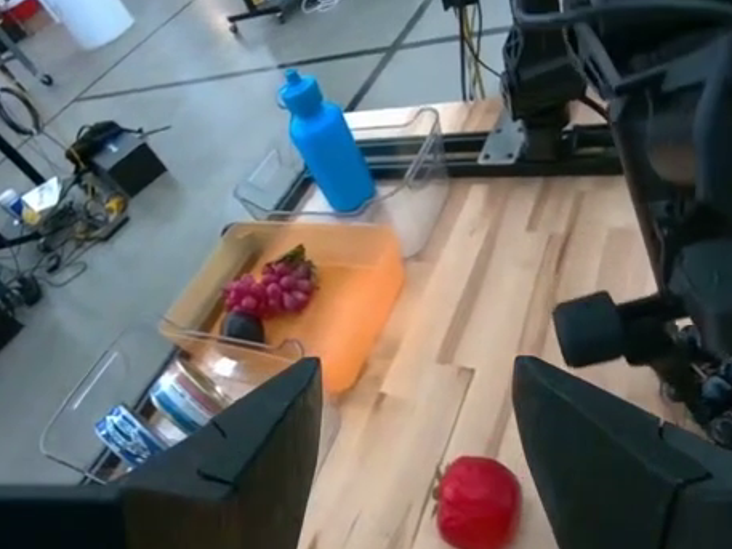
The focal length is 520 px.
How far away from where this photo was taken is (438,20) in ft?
10.391

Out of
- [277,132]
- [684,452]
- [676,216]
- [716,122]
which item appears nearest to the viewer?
[684,452]

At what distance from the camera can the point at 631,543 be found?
66mm

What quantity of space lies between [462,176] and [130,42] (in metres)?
5.698

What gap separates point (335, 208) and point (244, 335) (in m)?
0.251

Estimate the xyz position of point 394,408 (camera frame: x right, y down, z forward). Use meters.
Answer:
(0.028, 0.130, 0.499)

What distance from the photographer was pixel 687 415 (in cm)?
39.5

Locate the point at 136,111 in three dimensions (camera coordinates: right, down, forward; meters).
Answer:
(-1.778, -1.268, 4.051)

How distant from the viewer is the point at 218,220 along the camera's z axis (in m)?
2.560

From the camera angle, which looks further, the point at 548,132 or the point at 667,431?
the point at 548,132

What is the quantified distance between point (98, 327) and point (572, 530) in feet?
8.460

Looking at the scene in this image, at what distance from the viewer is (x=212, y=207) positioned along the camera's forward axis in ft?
8.759

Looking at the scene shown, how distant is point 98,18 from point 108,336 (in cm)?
443.3

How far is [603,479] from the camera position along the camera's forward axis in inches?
2.83

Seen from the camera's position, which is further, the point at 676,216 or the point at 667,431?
the point at 676,216

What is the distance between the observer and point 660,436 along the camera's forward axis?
6.9cm

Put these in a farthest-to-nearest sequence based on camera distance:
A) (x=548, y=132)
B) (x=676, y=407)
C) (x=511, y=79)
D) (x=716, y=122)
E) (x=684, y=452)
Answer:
(x=548, y=132) → (x=511, y=79) → (x=676, y=407) → (x=716, y=122) → (x=684, y=452)

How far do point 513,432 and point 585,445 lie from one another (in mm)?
391

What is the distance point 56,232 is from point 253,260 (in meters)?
2.832

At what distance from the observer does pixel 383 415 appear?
0.498 meters

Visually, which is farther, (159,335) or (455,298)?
(159,335)

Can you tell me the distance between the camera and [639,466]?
0.209 ft

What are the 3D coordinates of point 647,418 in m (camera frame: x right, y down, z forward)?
(0.042, 0.022, 0.076)
